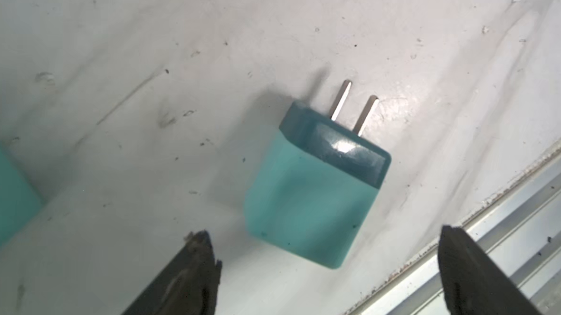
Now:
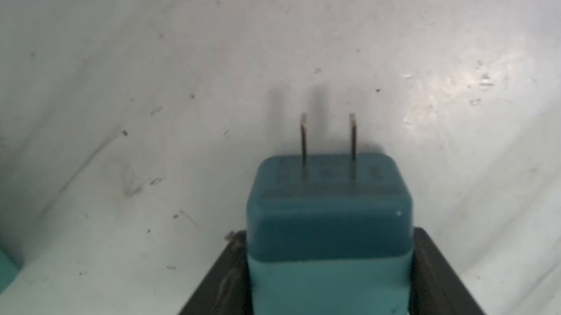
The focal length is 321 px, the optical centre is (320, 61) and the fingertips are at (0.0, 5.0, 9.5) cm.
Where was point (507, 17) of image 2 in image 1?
[428, 3]
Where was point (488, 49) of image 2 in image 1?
[418, 22]
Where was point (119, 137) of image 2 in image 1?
[162, 75]
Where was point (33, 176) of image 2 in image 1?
[73, 109]
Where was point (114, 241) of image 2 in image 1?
[143, 169]
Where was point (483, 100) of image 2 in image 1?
[418, 55]
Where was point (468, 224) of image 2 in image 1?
[413, 144]
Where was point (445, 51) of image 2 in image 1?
[395, 21]
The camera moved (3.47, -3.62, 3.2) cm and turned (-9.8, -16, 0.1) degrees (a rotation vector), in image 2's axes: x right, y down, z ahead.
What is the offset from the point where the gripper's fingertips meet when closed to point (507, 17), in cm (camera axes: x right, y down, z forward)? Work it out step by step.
In image 1: (428, 3)
Lens distortion: small
With the camera's turn undone = (428, 3) rotated by (9.8, 16, -0.1) degrees = (551, -71)
Shift in y = -71 - 17 = -88 px
Pixels from centre = -71 - 61 = -132 px
Depth = (focal length × move down - pixels from centre × move ahead) / shift = (321 × (-3.62) - (-132) × 3.2) / (-88) = (-1162.02 - (-422.4)) / (-88) = -739.62 / (-88) = 8.4 cm
Right of the camera = (x - centre x) × depth / focal length = (507 - 320) × 8.4 / 321 = 4.9 cm
Down from the camera = (y - centre y) × depth / focal length = (17 - 61) × 8.4 / 321 = -1.2 cm
Offset = (right, down, depth) - fingertips = (4.9, -1.2, 8.4) - (0.0, 5.0, 9.5) = (4.9, -6.2, -1.1) cm
If I closed now, would that point be between the fingertips? no
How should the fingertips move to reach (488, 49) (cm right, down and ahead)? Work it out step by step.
In image 1: (418, 22)
Lens distortion: small
With the camera's turn undone = (418, 22) rotated by (9.8, 16, -0.1) degrees = (535, -46)
Shift in y = -46 - 49 = -95 px
Pixels from centre = -46 - 61 = -107 px
Depth = (focal length × move down - pixels from centre × move ahead) / shift = (321 × (-3.62) - (-107) × 3.2) / (-95) = (-1162.02 - (-342.4)) / (-95) = -819.62 / (-95) = 8.6 cm
Right of the camera = (x - centre x) × depth / focal length = (488 - 320) × 8.6 / 321 = 4.5 cm
Down from the camera = (y - centre y) × depth / focal length = (49 - 61) × 8.6 / 321 = -0.3 cm
Offset = (right, down, depth) - fingertips = (4.5, -0.3, 8.6) - (0.0, 5.0, 9.5) = (4.5, -5.3, -0.9) cm
If I closed now, would that point be between the fingertips? no
